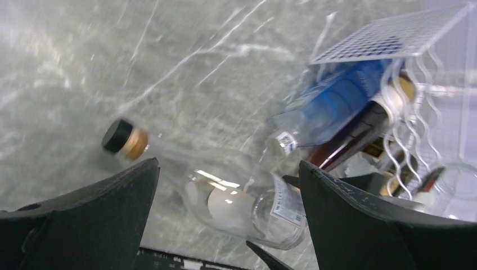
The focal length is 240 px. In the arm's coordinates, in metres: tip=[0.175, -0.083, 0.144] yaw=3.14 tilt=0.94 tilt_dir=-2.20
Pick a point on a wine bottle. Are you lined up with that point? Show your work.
Wine bottle: pixel (242, 201)
Spot straight below the gripper: (150, 133)
Error right in the picture ~ 0.066 m
Error up in the picture ~ -0.067 m
Picture right, in the arm's axes = (cos(yaw), sin(yaw)) = (cos(3.14), sin(3.14)) = (-1.000, 0.002)
Picture up, in the arm's axes = (-sin(yaw), cos(yaw)) = (-0.002, -1.000)
Move = error right * picture right + error up * picture up = 0.066 * (-1.000, 0.002) + (-0.067) * (-0.002, -1.000) = (-0.066, 0.067) m
New position = tip + move = (0.175, -0.083) + (-0.066, 0.067) = (0.109, -0.016) m
Length of the move = sqrt((-0.066)**2 + 0.067**2) = 0.094 m
Lined up (within 0.02 m)? 0.094 >= 0.02, so no
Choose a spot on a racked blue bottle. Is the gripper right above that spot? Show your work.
Racked blue bottle: pixel (322, 109)
Spot straight below the gripper: (150, 133)
Error right in the picture ~ 0.191 m
Error up in the picture ~ 0.023 m
Picture right, in the arm's axes = (cos(yaw), sin(yaw)) = (cos(3.14), sin(3.14)) = (-1.000, 0.002)
Picture up, in the arm's axes = (-sin(yaw), cos(yaw)) = (-0.002, -1.000)
Move = error right * picture right + error up * picture up = 0.191 * (-1.000, 0.002) + 0.023 * (-0.002, -1.000) = (-0.191, -0.023) m
New position = tip + move = (0.175, -0.083) + (-0.191, -0.023) = (-0.016, -0.106) m
Length of the move = sqrt((-0.191)**2 + (-0.023)**2) = 0.192 m
Lined up (within 0.02 m)? 0.192 >= 0.02, so no
